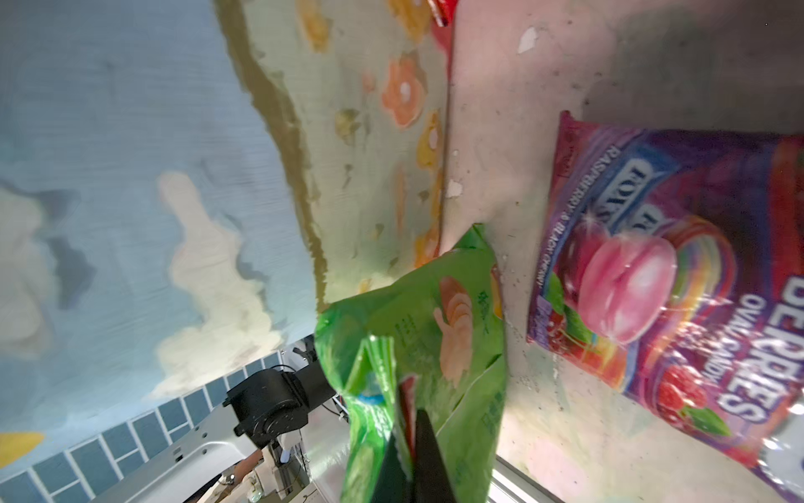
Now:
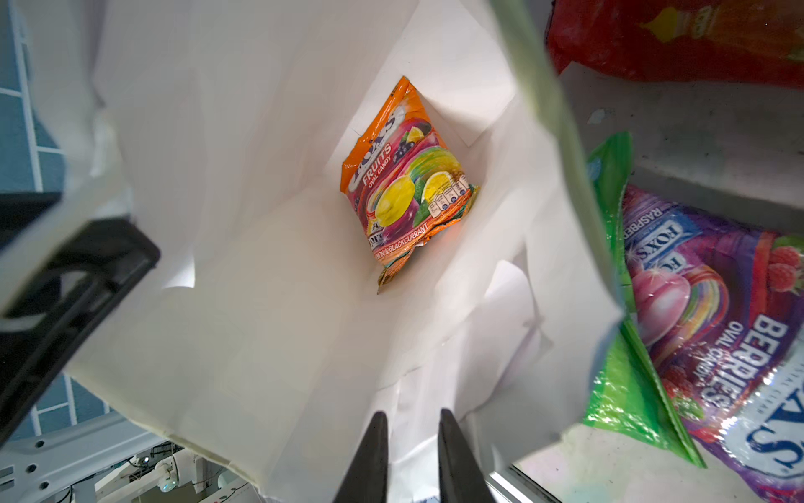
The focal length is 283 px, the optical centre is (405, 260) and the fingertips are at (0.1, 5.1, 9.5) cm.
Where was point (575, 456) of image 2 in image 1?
[592, 467]
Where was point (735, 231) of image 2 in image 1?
[732, 152]
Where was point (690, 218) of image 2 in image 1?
[661, 148]
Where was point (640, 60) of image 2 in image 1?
out of view
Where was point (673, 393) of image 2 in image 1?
[681, 402]
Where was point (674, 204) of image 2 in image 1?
[636, 133]
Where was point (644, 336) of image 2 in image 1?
[625, 328]
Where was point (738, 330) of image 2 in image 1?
[757, 307]
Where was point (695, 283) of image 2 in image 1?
[681, 244]
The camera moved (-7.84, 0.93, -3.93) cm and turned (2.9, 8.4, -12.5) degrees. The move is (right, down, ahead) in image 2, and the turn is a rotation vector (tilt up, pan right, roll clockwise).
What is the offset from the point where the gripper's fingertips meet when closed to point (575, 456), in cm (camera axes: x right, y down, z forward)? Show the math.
In image 1: (592, 467)
Lens distortion: small
Without the rotation = (592, 467) rotated by (-2.9, -8.4, 12.5) degrees = (496, 505)
Disparity in x = 496 − 575 = -79 px
Pixels from centre = 496 − 405 = 91 px
Depth = (focal length × move right − pixels from centre × move ahead) ÷ disparity = (283 × (-7.84) − 91 × (-3.93)) ÷ (-79) = (-2218.72 − (-357.63)) ÷ (-79) = -1861.09 ÷ (-79) = 23.6 cm
Right of the camera ≈ 14.2 cm
Down from the camera ≈ 15.3 cm
From the fingertips = (right, down, depth) − fingertips = (14.2, 15.3, 23.6) − (0.1, 5.1, 9.5) = (14.1, 10.2, 14.1) cm
Between the fingers? no
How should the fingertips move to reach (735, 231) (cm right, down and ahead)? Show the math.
In image 1: (732, 152)
Lens distortion: small
Without the rotation = (732, 152) rotated by (-2.9, -8.4, 12.5) degrees = (657, 240)
Disparity in x = 657 − 735 = -78 px
Pixels from centre = 657 − 405 = 252 px
Depth = (focal length × move right − pixels from centre × move ahead) ÷ disparity = (283 × (-7.84) − 252 × (-3.93)) ÷ (-78) = (-2218.72 − (-990.36)) ÷ (-78) = -1228.36 ÷ (-78) = 15.7 cm
Right of the camera = (x − centre x) × depth ÷ focal length = (735 − 405) × 15.7 ÷ 283 = 18.3 cm
Down from the camera = (y − centre y) × depth ÷ focal length = (231 − 260) × 15.7 ÷ 283 = -1.6 cm
From the fingertips = (right, down, depth) − fingertips = (18.3, -1.6, 15.7) − (0.1, 5.1, 9.5) = (18.2, -6.7, 6.2) cm
Between the fingers? no
